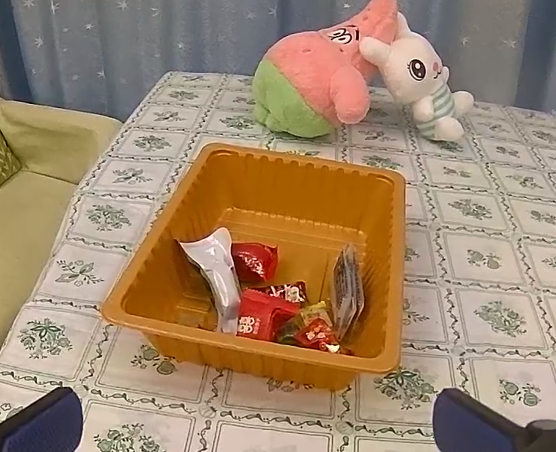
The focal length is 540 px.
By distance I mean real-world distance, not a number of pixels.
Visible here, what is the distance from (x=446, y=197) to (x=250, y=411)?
1.233 feet

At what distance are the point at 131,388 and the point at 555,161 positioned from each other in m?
0.676

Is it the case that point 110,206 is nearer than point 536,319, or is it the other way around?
point 536,319

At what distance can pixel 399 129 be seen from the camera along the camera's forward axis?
77.4 centimetres

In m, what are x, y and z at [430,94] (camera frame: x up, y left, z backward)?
(0.183, -0.211, -0.712)

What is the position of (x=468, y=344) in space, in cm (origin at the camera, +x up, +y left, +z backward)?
(-10.2, -16.8, -44.5)

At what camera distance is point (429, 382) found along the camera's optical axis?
411 millimetres

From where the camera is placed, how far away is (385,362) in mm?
344

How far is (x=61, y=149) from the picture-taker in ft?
3.955

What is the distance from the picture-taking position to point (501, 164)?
712 mm

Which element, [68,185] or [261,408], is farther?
[68,185]

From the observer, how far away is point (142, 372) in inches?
15.83

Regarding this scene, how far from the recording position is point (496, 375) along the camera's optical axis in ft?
1.367

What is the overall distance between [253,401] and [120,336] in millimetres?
127

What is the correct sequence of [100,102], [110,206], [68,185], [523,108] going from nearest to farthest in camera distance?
[110,206] → [523,108] → [68,185] → [100,102]

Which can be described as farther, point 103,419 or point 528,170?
point 528,170

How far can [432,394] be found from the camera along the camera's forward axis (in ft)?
1.316

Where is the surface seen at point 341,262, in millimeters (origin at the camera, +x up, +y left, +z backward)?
(-31, -55, -463)

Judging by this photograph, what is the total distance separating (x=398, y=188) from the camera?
1.735 ft

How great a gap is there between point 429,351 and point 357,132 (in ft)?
1.313

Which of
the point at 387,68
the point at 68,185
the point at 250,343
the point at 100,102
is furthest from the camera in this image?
the point at 100,102

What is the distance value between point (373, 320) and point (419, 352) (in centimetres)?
6.3

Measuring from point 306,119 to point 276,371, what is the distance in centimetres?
38.7
